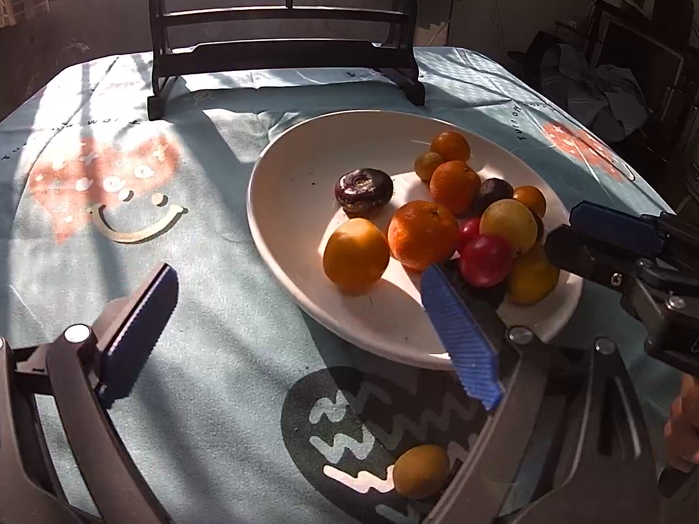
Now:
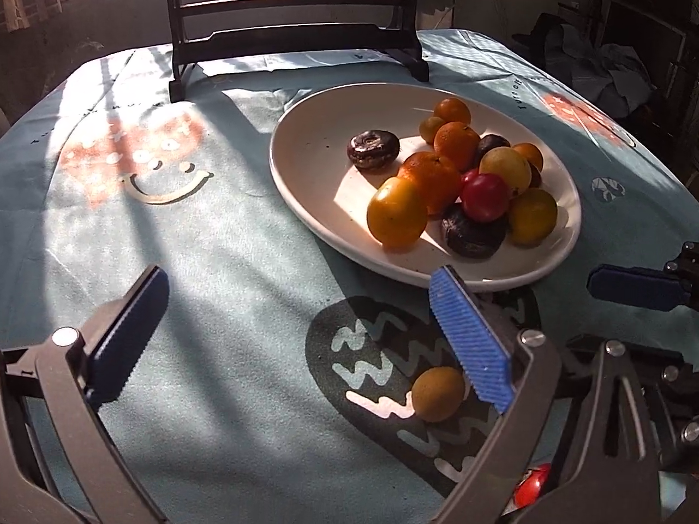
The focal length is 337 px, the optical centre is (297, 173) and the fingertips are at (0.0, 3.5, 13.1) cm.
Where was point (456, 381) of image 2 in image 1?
[441, 462]
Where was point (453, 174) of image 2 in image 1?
[452, 228]
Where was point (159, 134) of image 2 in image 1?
[133, 158]
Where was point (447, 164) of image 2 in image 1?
[446, 217]
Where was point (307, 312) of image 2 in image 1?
[284, 380]
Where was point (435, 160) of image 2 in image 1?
[433, 212]
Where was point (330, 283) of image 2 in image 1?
[310, 349]
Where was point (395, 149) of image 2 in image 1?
[388, 192]
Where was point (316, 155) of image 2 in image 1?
[300, 194]
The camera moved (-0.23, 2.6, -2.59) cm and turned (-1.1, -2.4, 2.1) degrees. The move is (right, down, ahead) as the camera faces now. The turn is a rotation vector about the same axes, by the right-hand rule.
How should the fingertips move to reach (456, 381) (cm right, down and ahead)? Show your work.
Match in image 1: (441, 462)
Lens distortion: too large to triangulate
Depth ≈ 12.2 cm
Right of the camera ≈ 7.4 cm
Down from the camera ≈ 9.7 cm
From the fingertips = (right, down, depth) − fingertips = (7.4, 9.7, 12.2) − (0.0, 3.5, 13.1) = (7.4, 6.2, -0.9) cm
Is that point where the fingertips would close? no
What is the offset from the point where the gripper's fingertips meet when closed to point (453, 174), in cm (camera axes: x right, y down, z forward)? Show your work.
Match in image 1: (452, 228)
Lens distortion: too large to triangulate
Depth ≈ 20.9 cm
Right of the camera ≈ 10.5 cm
Down from the camera ≈ 0.0 cm
From the fingertips = (right, down, depth) − fingertips = (10.5, 0.0, 20.9) − (0.0, 3.5, 13.1) = (10.5, -3.5, 7.8) cm
Is that point where the fingertips would close? no
